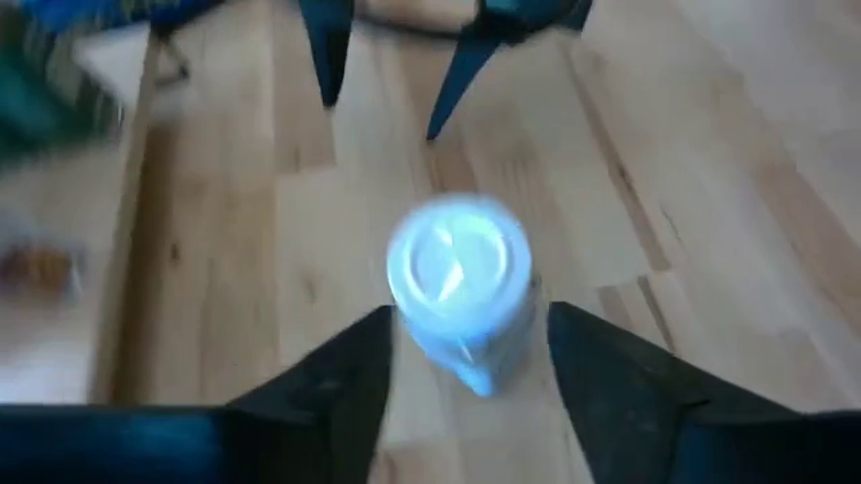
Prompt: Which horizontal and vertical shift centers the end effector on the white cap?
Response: left: 0.1 inches, then up: 0.6 inches

